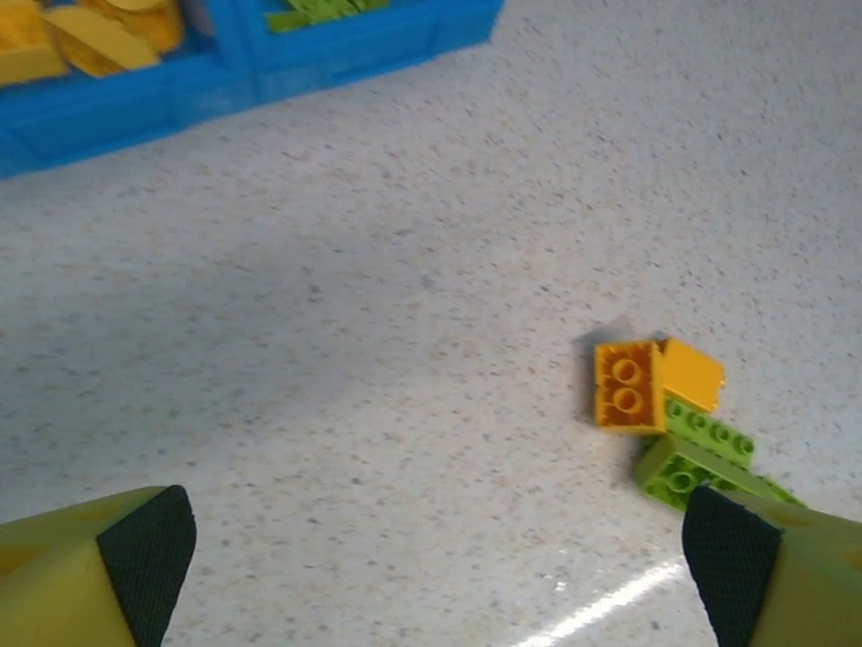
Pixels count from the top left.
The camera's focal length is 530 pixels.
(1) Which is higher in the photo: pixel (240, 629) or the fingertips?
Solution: the fingertips
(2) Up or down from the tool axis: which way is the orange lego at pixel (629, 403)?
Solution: down
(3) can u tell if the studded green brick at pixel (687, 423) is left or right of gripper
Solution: right
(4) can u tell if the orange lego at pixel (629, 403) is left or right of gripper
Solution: right
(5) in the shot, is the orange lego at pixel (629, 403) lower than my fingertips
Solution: no
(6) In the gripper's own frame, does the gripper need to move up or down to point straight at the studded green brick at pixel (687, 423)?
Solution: down
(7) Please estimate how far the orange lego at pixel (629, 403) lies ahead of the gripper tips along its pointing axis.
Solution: around 6.7 in
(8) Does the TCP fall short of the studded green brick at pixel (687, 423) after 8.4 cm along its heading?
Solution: yes
